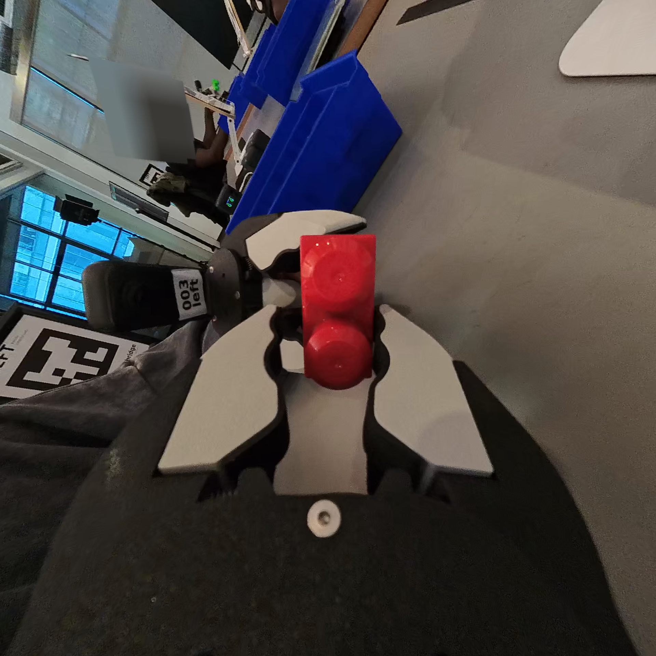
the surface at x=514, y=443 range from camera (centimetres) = 6.6
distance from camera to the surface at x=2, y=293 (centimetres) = 413.1
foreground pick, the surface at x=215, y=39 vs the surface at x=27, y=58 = surface at x=215, y=39
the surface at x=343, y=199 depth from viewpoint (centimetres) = 37.1
